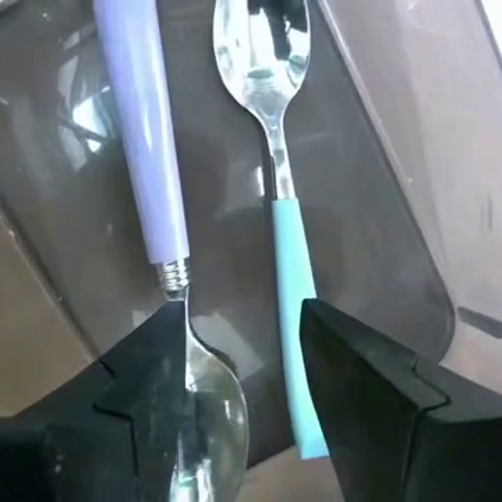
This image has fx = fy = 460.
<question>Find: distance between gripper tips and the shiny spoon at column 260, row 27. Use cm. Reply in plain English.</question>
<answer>The straight-line distance between the gripper tips and the shiny spoon at column 260, row 27 is 9.5 centimetres.</answer>
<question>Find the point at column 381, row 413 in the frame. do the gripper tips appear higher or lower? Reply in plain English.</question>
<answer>In the frame, the gripper tips appear higher than the point at column 381, row 413.</answer>
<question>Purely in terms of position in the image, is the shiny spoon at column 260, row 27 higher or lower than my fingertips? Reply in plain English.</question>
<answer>The shiny spoon at column 260, row 27 is higher in the image.</answer>
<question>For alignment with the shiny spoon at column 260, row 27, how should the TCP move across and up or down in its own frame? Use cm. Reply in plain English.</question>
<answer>The in-plane displacement from the gripper axis to the shiny spoon at column 260, row 27 amounts to 0.5 centimetres right and 7.1 centimetres up.</answer>
